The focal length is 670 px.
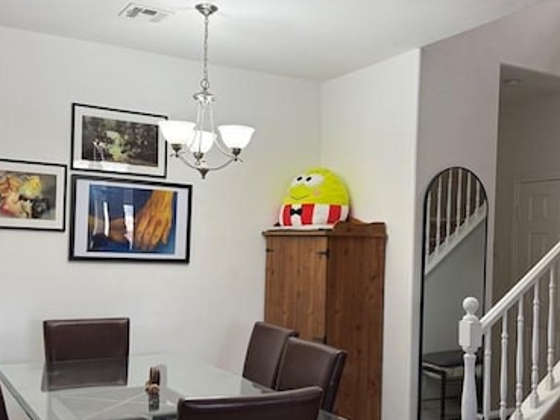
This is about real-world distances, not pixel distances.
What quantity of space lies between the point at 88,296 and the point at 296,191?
158cm

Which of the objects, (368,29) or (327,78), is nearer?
(368,29)

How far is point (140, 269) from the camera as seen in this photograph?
4502 mm

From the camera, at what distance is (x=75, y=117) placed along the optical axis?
14.3 feet

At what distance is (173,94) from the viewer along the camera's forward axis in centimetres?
469

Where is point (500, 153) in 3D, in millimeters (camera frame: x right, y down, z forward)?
(2019, -512, 6177)

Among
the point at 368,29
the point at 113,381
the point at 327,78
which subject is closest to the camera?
the point at 113,381

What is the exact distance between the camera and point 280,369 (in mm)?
3364

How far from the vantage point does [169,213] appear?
4614mm

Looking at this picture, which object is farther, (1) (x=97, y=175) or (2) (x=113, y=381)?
(1) (x=97, y=175)

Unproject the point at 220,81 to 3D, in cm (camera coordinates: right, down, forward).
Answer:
(-42, -92, 488)

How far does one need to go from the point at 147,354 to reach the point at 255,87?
2.06m

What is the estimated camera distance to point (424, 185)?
4.40 metres

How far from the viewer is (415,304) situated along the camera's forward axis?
4.34 m

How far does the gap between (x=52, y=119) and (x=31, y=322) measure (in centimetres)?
128

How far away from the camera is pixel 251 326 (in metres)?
4.87

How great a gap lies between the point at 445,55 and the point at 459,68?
0.15 metres

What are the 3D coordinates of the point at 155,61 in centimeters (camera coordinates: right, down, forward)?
(-84, -100, 464)

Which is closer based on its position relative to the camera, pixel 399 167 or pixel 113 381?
pixel 113 381

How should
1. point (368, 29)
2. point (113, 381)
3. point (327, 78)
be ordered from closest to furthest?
1. point (113, 381)
2. point (368, 29)
3. point (327, 78)

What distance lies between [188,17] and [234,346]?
2266 mm

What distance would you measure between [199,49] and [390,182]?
154cm

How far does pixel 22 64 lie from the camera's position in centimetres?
424
